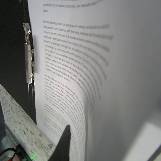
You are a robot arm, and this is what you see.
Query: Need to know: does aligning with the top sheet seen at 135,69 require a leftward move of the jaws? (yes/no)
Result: no
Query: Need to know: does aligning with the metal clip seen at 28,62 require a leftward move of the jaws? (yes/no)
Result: yes
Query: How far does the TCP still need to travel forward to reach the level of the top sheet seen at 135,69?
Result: 2 centimeters
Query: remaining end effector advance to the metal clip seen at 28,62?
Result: 9 centimeters
